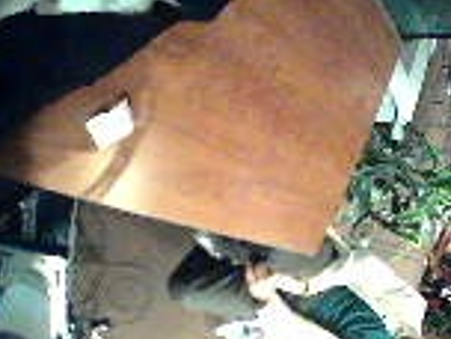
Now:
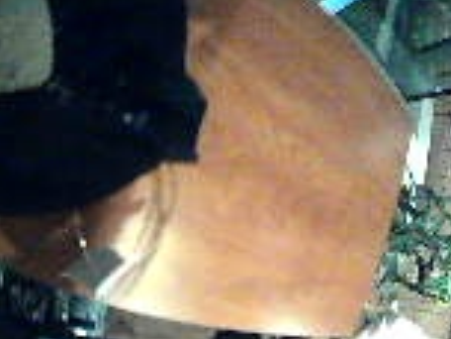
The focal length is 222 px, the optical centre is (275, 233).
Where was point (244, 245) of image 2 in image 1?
[202, 136]
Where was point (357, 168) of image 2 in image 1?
[334, 78]
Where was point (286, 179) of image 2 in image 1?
[253, 73]
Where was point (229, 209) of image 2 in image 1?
[188, 96]
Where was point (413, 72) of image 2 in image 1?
[413, 12]
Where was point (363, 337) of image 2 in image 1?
[329, 271]
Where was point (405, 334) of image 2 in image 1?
[372, 272]
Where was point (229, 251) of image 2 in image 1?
[185, 140]
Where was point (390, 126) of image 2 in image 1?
[377, 50]
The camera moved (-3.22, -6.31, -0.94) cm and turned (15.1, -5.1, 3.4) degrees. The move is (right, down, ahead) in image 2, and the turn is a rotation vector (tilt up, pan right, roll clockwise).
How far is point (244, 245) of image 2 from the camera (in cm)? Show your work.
In image 1: (202, 136)
Lens distortion: too large to triangulate
Depth ~ 30.9 cm
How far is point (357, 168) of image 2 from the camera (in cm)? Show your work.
In image 1: (334, 78)
Lens distortion: too large to triangulate
Depth ~ 41.6 cm
